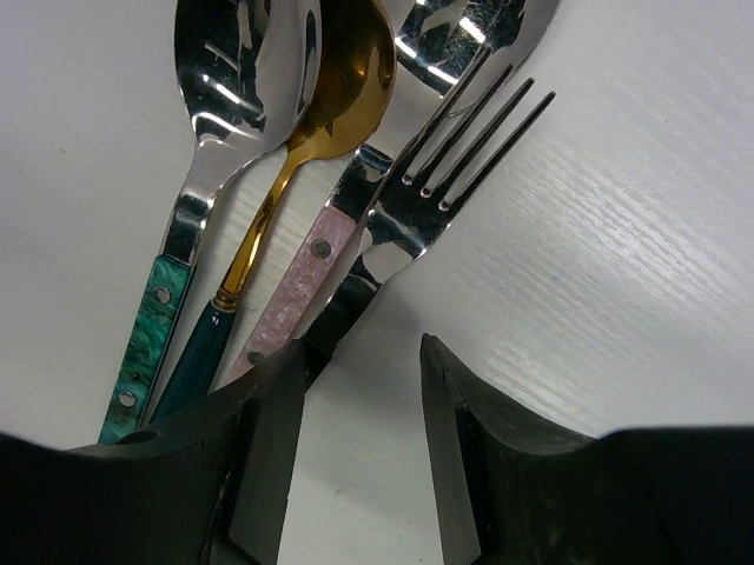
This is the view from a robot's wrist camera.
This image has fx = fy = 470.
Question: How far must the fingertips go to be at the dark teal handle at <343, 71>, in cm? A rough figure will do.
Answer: Close to 8 cm.

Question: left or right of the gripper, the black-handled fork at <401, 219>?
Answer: Looks like right.

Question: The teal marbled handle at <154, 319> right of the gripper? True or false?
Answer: False.

